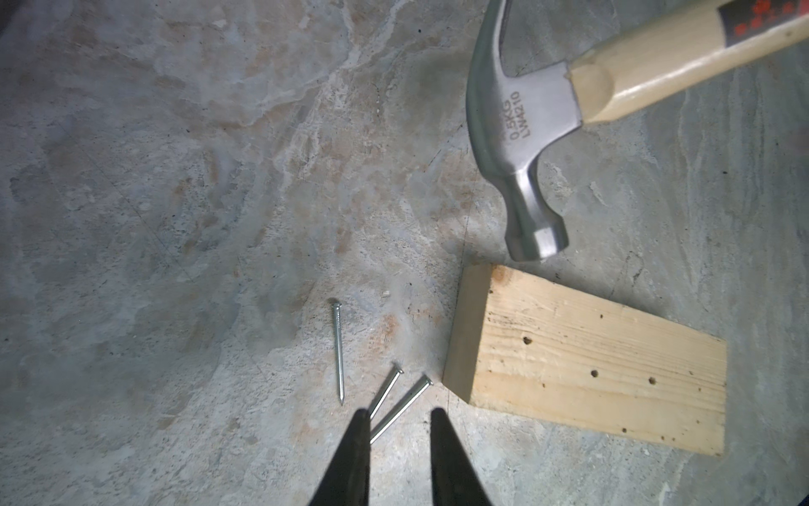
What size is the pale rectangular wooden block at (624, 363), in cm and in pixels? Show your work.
True size ≈ 20.7 cm
Endpoints: (452, 328), (725, 385)
Size in pixels = √((725 - 452)² + (385 - 328)²) = 279 px
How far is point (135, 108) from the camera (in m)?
0.17
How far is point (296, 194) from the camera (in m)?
0.19
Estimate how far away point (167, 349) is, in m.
0.16
